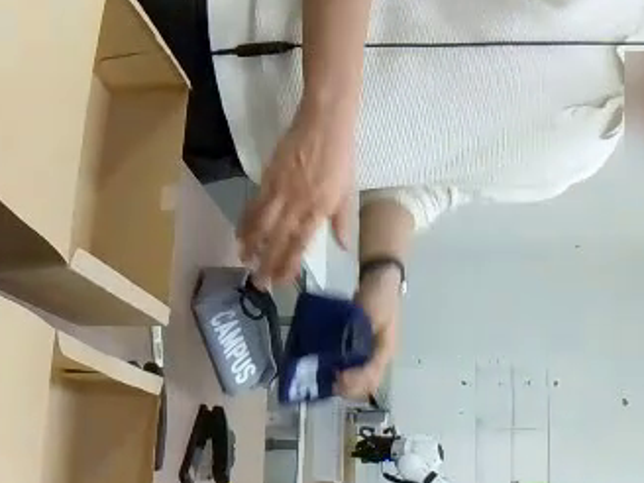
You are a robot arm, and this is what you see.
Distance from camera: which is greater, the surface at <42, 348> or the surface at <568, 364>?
The surface at <568, 364>
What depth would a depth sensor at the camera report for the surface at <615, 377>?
About 3.36 m
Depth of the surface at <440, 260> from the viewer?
About 3.88 m
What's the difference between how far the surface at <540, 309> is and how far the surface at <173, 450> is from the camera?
About 2.81 m
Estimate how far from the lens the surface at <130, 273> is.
About 0.62 m
